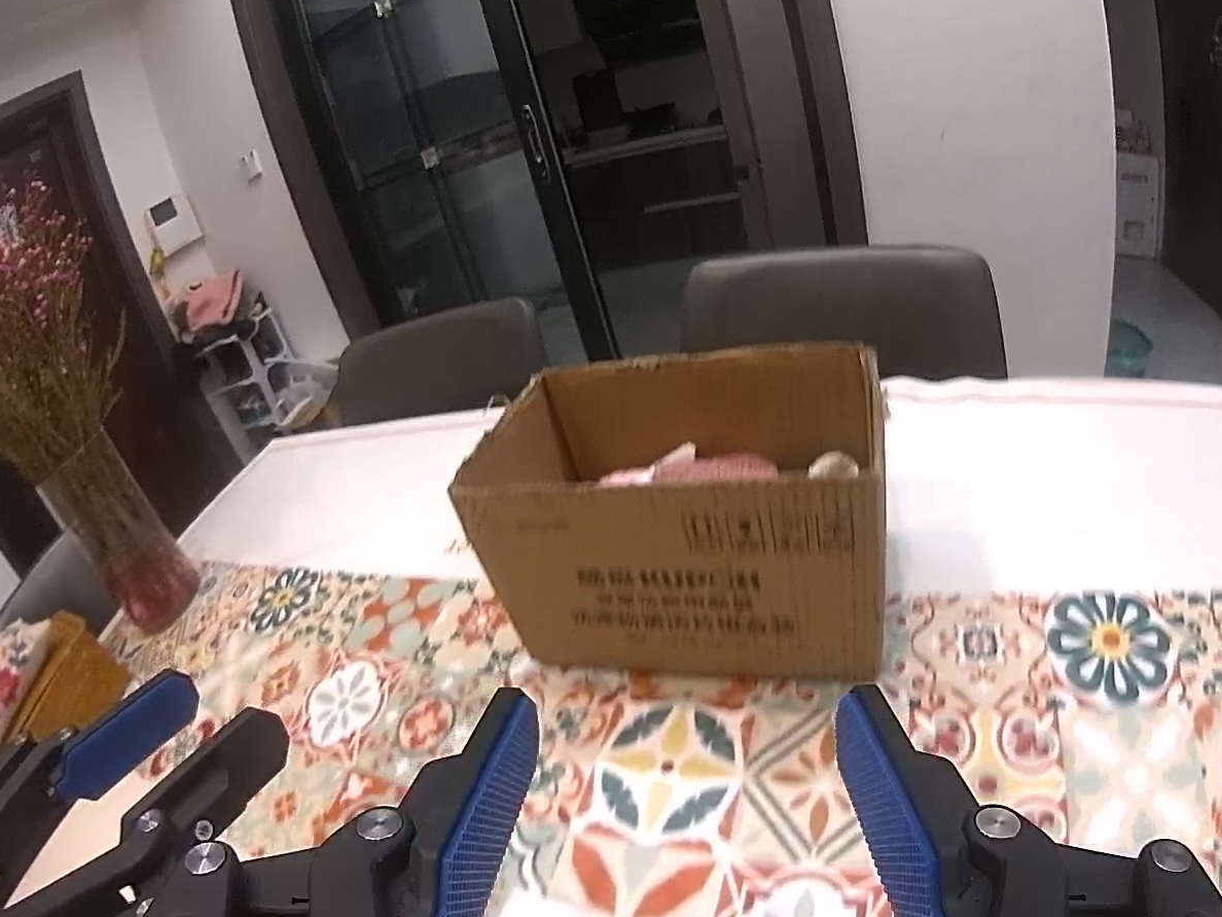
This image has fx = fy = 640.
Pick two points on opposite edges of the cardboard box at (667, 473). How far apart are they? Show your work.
Physical span ≈ 20.4 cm
Edge pixels: (667, 357), (667, 671)
Span in the image = 671 − 357 = 314 px
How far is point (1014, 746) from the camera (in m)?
0.306
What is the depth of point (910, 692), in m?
0.351
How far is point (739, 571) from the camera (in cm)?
31.9
